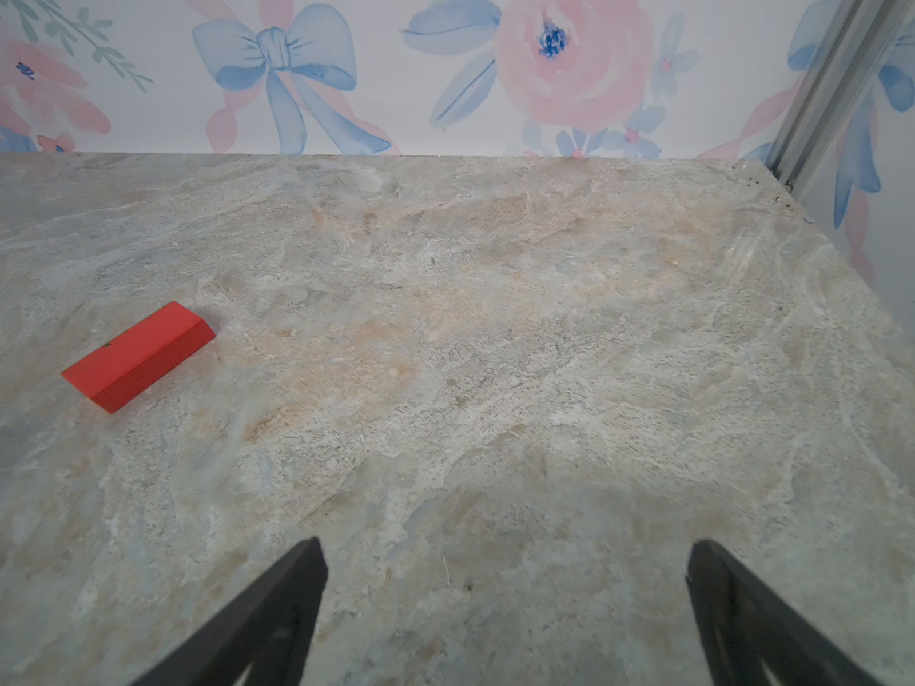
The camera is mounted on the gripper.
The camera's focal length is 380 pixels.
What would you say the width of the red block is?

3.3 cm

Give me the depth of the red block.
A) 20.3 cm
B) 12.0 cm

A) 20.3 cm

